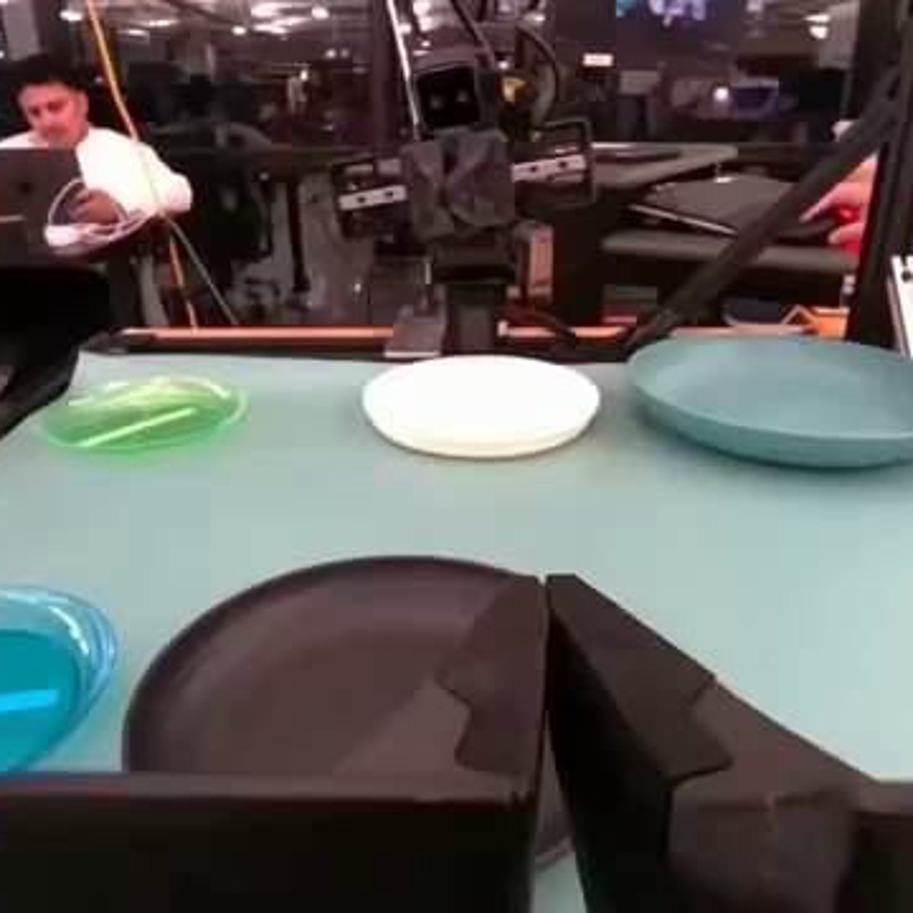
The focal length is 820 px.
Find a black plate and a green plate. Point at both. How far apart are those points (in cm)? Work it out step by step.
Black plate: at (292, 670), depth ~ 37.1 cm
Green plate: at (153, 414), depth ~ 67.1 cm
Gap in the image plane ~ 22.2 cm
Depth gap = 67.1 - 37.1 = 30.0 cm
Distance = sqrt(gap in the image plane**2 + depth gap**2) = sqrt(22.2**2 + 30.0**2) = 37.3 cm
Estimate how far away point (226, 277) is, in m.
3.378
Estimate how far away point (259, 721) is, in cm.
34.3
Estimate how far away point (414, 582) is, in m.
0.405
